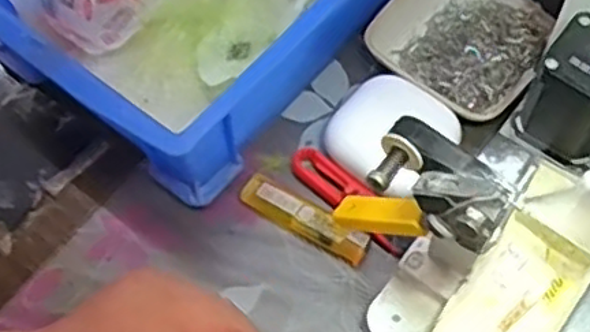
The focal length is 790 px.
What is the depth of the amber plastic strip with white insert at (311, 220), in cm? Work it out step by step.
Edges: (244, 186), (366, 253)
True size ≈ 7.8 cm
Size in pixels = sqrt((366 - 244)^2 + (253 - 186)^2) = 139 px
Depth = focal length * true size / size in pixels = 790 * 7.8 / 139 = 44.3 cm
